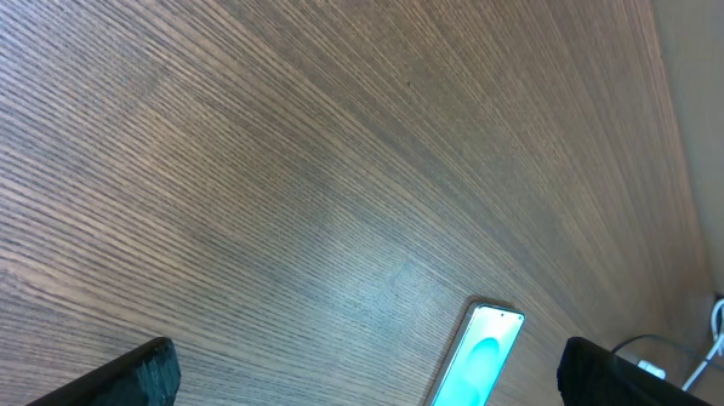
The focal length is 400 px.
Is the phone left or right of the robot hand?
Aligning the TCP with the phone requires a shift to the right.
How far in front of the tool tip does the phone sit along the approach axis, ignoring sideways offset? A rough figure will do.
For the fingertips to be even with the phone, the arm must advance 17 cm.
